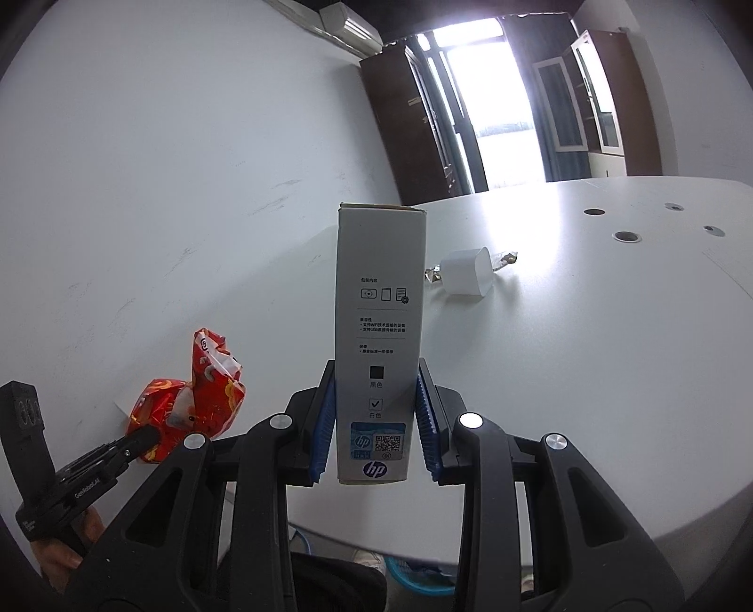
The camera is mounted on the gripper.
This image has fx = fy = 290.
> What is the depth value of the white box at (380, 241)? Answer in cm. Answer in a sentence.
The estimated depth of the white box at (380, 241) from the camera is 9.5 centimeters.
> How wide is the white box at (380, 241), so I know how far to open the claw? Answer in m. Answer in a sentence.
A gripper closing on the white box at (380, 241) needs an opening of about 0.029 meters.
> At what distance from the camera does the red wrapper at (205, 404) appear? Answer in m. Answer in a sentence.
Seen from the camera, the red wrapper at (205, 404) lies at a depth of 0.181 meters.
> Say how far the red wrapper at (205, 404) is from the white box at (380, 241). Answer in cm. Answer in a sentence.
Measured point to point, the red wrapper at (205, 404) and the white box at (380, 241) are 18.4 centimeters apart.
